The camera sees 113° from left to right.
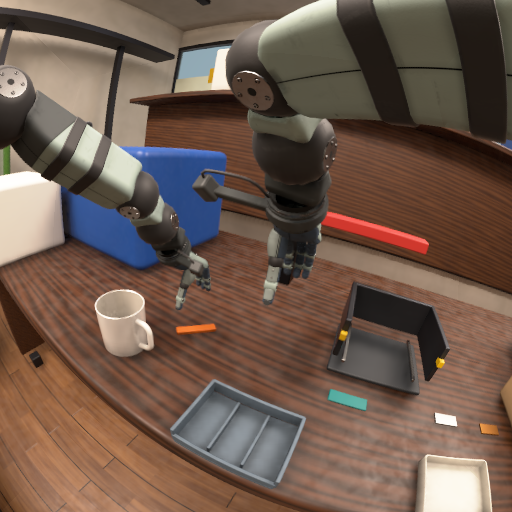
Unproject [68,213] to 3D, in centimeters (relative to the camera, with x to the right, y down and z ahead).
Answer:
(-76.1, -17.2, 84.9)

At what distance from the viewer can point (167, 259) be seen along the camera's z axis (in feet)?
1.389

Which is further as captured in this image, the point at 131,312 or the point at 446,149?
the point at 446,149

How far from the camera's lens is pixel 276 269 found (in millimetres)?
303

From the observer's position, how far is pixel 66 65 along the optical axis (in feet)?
5.387

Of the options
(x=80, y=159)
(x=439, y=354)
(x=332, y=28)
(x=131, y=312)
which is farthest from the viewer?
(x=131, y=312)

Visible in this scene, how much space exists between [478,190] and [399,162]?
0.499 m

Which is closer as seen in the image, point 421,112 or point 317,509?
point 421,112

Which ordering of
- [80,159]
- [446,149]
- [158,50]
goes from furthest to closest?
[158,50] → [446,149] → [80,159]

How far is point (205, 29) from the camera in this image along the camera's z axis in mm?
2687

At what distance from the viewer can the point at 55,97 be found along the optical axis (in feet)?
5.643

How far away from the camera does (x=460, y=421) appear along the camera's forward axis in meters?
0.340

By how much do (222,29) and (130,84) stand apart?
1.493 m

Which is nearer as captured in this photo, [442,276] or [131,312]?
[131,312]

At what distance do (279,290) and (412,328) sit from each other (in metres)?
0.408

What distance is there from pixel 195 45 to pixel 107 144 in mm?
3918

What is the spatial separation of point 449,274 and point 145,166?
321.4cm

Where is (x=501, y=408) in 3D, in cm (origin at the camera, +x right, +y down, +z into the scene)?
(59.7, 37.1, 34.3)

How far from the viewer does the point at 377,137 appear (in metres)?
1.184

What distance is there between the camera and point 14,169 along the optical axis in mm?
1614

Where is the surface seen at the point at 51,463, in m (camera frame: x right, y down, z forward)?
(-0.954, 0.968, 0.648)

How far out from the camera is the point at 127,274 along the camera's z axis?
73.4 centimetres

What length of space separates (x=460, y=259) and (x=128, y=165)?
1.604 m
